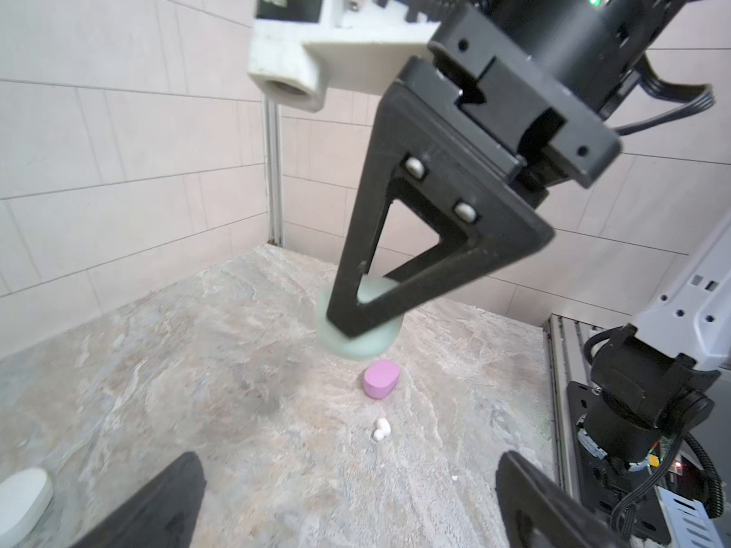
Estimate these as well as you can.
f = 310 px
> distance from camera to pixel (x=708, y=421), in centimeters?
45.5cm
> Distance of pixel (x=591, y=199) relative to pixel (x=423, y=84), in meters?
0.619m
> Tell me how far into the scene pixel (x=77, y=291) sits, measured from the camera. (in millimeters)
499mm
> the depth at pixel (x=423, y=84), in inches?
3.8in
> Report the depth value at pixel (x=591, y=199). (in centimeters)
57.5cm
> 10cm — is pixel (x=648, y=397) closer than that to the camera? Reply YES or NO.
NO
